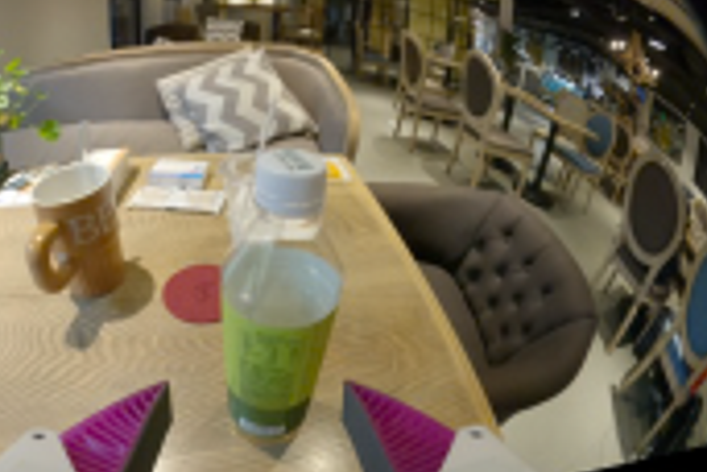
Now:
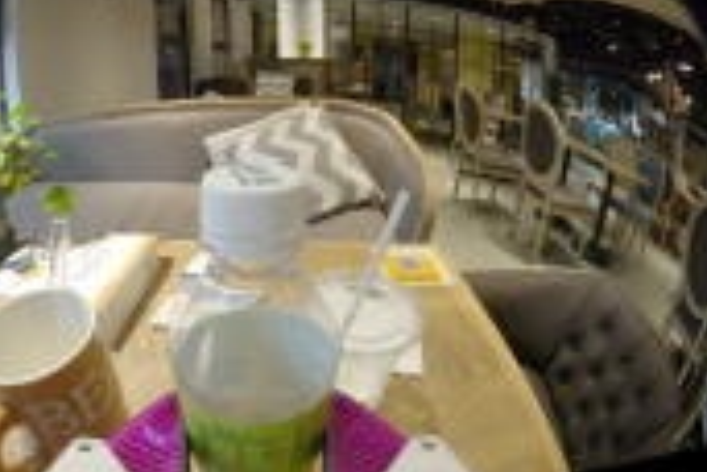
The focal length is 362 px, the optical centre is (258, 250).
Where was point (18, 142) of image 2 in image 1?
[15, 88]
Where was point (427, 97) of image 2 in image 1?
[379, 42]
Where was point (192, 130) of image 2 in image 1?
[145, 74]
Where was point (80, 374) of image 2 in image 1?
[101, 200]
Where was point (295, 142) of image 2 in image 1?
[237, 82]
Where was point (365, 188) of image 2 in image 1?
[299, 120]
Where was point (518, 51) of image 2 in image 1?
[474, 5]
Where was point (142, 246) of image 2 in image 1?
[118, 156]
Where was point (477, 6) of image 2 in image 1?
out of view
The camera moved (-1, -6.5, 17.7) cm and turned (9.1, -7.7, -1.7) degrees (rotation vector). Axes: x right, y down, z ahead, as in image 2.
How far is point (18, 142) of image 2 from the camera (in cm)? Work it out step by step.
Match in image 1: (15, 88)
Lens distortion: too large to triangulate
Depth ≈ 46.9 cm
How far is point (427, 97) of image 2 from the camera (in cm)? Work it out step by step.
Match in image 1: (379, 42)
Lens distortion: too large to triangulate
Depth ≈ 527.1 cm
